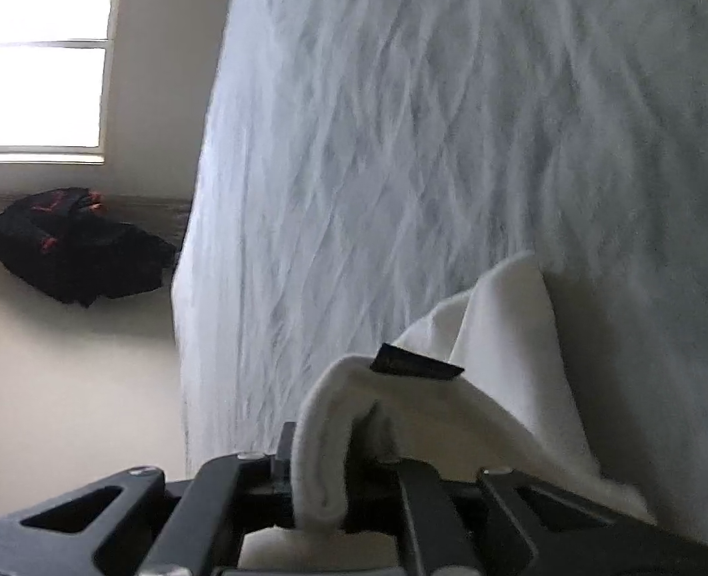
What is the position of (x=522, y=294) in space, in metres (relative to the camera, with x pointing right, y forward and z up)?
(0.055, 0.155, -0.002)

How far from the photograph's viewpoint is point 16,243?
7.289ft

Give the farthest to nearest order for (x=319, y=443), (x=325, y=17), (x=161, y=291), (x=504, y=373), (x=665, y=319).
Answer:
(x=161, y=291) > (x=325, y=17) > (x=504, y=373) > (x=665, y=319) > (x=319, y=443)

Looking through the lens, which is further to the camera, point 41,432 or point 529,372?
point 41,432

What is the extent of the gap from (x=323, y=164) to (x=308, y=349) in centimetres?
16.0

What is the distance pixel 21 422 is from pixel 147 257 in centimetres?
110.1

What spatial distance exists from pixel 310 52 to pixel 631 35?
1.278ft

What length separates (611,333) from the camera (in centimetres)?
14.3

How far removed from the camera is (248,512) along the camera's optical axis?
89 millimetres

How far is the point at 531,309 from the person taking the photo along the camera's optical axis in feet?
0.496

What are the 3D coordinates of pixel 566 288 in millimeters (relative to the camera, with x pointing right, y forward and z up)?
(73, 158, 1)

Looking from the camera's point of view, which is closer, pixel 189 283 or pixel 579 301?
pixel 579 301

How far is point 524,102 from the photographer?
18.7 cm

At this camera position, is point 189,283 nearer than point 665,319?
No

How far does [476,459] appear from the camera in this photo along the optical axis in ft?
0.373

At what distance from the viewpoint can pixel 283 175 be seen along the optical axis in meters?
0.537

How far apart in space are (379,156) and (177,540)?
0.284 m

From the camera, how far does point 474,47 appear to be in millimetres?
218

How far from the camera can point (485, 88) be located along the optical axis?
0.212 m

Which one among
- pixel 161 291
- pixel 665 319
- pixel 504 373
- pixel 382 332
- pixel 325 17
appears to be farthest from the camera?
pixel 161 291

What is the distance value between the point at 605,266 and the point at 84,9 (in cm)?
272.8

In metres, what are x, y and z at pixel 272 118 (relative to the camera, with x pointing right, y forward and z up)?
(-0.104, 0.617, 0.223)

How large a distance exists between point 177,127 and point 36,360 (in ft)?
4.699
